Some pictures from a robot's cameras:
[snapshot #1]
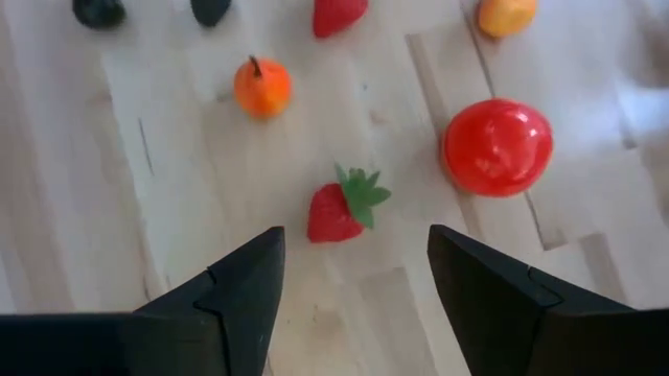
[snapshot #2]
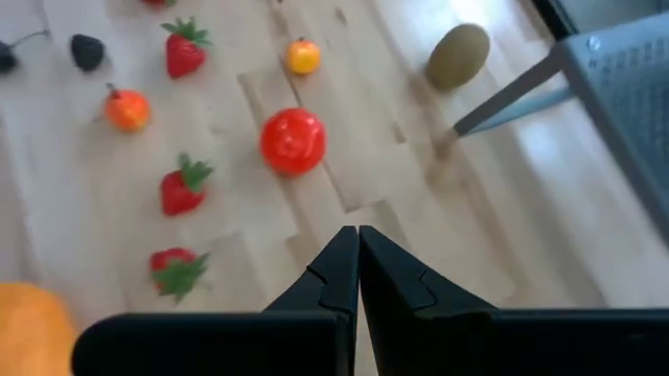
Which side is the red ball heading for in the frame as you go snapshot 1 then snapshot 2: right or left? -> left
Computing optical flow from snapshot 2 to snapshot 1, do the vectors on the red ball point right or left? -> right
